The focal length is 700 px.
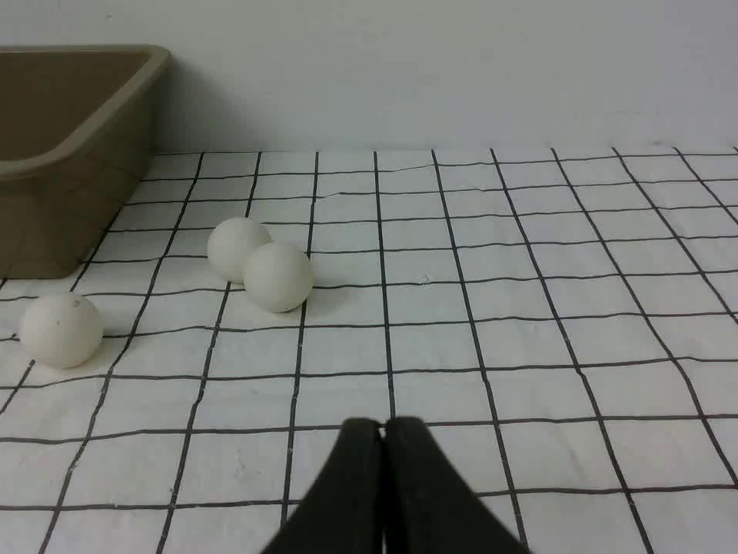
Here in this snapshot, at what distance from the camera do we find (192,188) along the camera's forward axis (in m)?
0.552

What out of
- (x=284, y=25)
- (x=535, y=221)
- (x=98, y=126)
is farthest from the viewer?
(x=284, y=25)

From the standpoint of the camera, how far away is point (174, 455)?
0.320m

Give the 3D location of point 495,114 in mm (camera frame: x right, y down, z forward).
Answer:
(104, -134, 579)

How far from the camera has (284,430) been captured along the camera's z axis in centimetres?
33.0

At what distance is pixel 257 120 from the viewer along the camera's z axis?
0.590 metres

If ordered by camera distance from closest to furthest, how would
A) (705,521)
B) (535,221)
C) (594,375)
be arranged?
1. (705,521)
2. (594,375)
3. (535,221)

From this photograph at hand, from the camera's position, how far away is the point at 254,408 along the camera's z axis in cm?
34.3

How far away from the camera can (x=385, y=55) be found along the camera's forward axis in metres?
0.556

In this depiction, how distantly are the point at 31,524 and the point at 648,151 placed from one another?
0.509m

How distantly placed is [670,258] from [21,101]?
505 millimetres

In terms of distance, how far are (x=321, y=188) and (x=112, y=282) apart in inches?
6.91

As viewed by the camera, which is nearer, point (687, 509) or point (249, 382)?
point (687, 509)

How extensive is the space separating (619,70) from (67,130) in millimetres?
448

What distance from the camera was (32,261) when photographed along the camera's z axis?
438 mm

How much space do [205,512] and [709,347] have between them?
267 millimetres

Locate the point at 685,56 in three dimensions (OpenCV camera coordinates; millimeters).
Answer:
(244, -170, 547)

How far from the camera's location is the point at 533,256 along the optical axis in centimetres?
45.1

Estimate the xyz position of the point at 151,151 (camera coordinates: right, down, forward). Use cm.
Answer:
(-18.9, -10.9, 60.8)

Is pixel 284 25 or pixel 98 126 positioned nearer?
pixel 98 126

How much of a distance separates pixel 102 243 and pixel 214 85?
6.74 inches

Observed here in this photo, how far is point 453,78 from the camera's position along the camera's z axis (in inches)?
22.19

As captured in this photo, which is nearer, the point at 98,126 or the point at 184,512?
the point at 184,512
